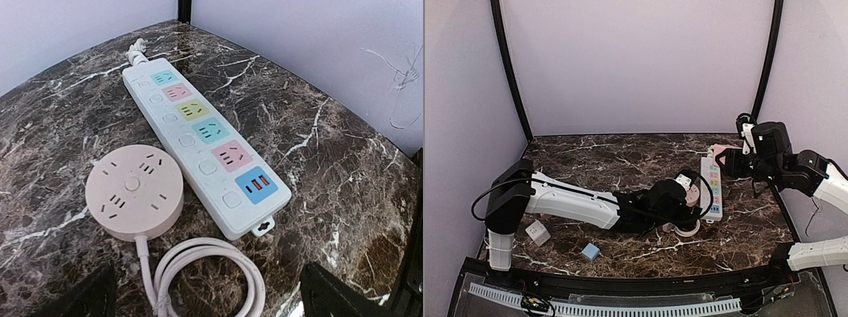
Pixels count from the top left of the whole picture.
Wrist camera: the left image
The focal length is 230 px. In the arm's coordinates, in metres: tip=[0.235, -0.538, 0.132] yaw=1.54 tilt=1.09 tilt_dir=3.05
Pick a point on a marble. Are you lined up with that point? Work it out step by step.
Marble: at (248, 108)
Where the gripper would land if it went straight down: (198, 295)
Error right in the image ≈ 0.072 m
Error up in the image ≈ 0.251 m
Image right, in the arm's axes = (cos(yaw), sin(yaw)) = (cos(1.54), sin(1.54)) = (0.031, 1.000)
Image up, in the arm's axes = (-sin(yaw), cos(yaw)) = (-1.000, 0.031)
Move = error right × image right + error up × image up = 0.072 × (0.031, 1.000) + 0.251 × (-1.000, 0.031) = (-0.249, 0.080) m
Target = tip + move = (0.235, -0.538) + (-0.249, 0.080) = (-0.014, -0.458) m
Distance to move = √((-0.249)² + 0.080²) = 0.262 m
Lined up (within 0.02 m)? 0.262 ≥ 0.02, so no
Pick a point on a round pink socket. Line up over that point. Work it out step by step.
Round pink socket: at (134, 200)
Where the gripper would land if it went straight down: (198, 295)
Error right in the image ≈ -0.062 m
Error up in the image ≈ 0.081 m
Image right, in the arm's axes = (cos(yaw), sin(yaw)) = (cos(1.54), sin(1.54)) = (0.031, 1.000)
Image up, in the arm's axes = (-sin(yaw), cos(yaw)) = (-1.000, 0.031)
Move = error right × image right + error up × image up = -0.062 × (0.031, 1.000) + 0.081 × (-1.000, 0.031) = (-0.083, -0.059) m
Target = tip + move = (0.235, -0.538) + (-0.083, -0.059) = (0.152, -0.597) m
Distance to move = √((-0.083)² + (-0.059)²) = 0.102 m
Lined up to begin with (within 0.02 m)? 0.102 ≥ 0.02, so no
